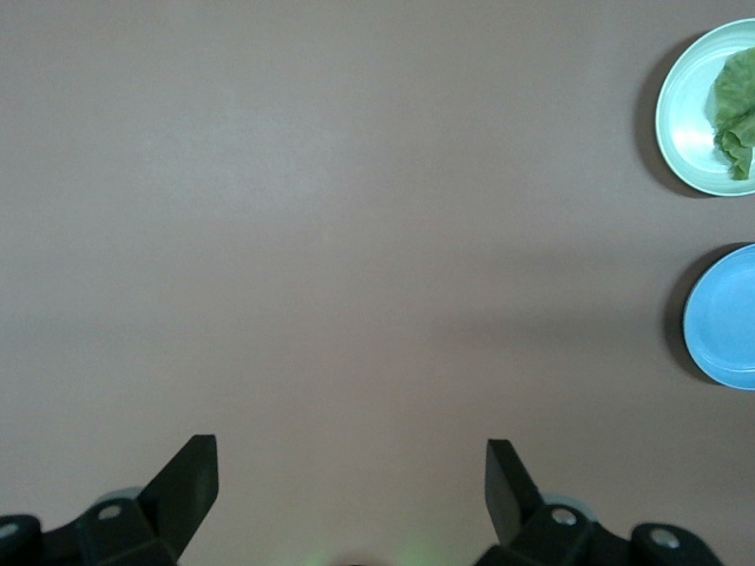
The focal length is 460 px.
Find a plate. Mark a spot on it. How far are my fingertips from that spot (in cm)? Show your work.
Where the fingertips would meet: pixel (352, 460), depth ≈ 16.4 cm
Plate: pixel (685, 109), depth ≈ 55.4 cm
Forward = object depth − fingertip depth = 55.4 − 16.4 = 39.0 cm
Right of the fingertips ≈ 38.3 cm
Down from the fingertips ≈ -28.1 cm
Distance = √(forward² + right² + down²) = √(39.0² + 38.3² + (-28.1)²) = 61.5 cm
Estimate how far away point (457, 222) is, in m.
0.59
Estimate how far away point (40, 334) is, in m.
0.64
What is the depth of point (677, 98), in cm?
55.0
